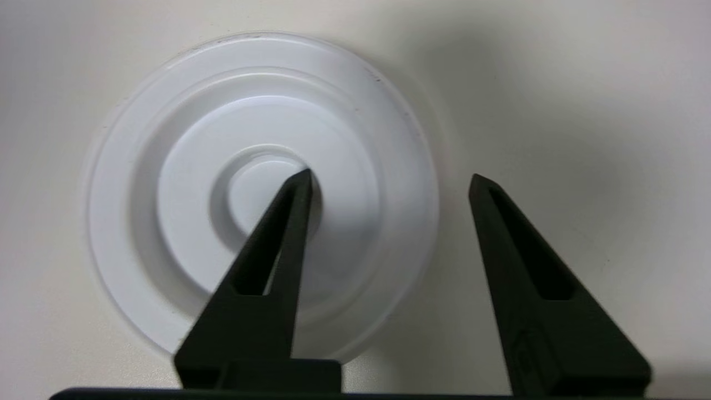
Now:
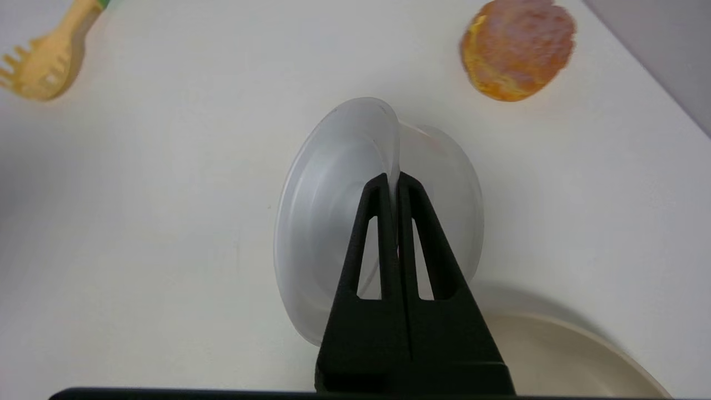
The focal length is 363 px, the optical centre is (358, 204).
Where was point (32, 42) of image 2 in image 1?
out of view
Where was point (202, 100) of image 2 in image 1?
out of view
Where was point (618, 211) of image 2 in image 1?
out of view
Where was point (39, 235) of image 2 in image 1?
out of view
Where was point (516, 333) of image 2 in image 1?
out of view
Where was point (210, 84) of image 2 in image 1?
out of view
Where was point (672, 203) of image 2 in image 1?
out of view
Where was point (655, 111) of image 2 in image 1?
out of view
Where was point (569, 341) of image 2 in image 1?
out of view
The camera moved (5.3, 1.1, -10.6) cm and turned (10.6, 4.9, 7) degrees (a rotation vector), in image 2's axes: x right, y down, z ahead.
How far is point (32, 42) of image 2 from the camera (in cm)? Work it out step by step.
Same point in image 1: out of view, so can't triangulate
Estimated depth: about 25.5 cm
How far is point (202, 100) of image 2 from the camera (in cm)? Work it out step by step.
Same point in image 1: out of view, so can't triangulate
Estimated depth: about 26.9 cm
